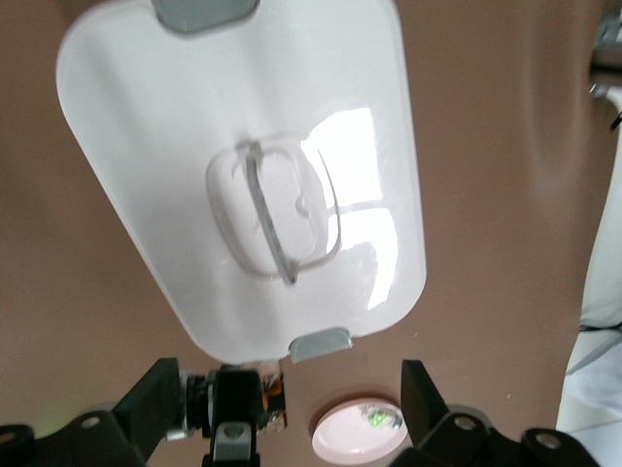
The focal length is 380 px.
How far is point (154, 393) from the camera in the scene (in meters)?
0.129

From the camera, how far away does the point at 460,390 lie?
0.706 meters

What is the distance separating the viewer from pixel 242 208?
30.2 centimetres

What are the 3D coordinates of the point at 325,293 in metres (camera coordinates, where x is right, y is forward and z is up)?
(0.010, 0.353, -0.052)

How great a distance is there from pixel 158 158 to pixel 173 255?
83 mm

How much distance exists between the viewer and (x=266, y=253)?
32.5cm

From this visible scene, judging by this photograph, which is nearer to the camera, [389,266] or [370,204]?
[370,204]

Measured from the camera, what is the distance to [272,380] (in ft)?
0.880

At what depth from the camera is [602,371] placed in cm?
74.4

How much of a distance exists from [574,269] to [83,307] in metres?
0.728

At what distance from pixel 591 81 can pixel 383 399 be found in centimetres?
57.0

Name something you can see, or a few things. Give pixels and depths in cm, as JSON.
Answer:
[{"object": "switch", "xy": [274, 394], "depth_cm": 25.8}]

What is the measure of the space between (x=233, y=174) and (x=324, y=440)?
0.606 metres

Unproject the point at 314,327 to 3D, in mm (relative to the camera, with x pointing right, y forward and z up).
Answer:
(0, 370, -88)

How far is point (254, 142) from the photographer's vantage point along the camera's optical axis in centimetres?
27.6

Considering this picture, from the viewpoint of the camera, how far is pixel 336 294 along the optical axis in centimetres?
35.5

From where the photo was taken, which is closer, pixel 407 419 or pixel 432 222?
pixel 407 419

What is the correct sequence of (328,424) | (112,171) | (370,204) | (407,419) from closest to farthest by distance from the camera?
(407,419)
(112,171)
(370,204)
(328,424)
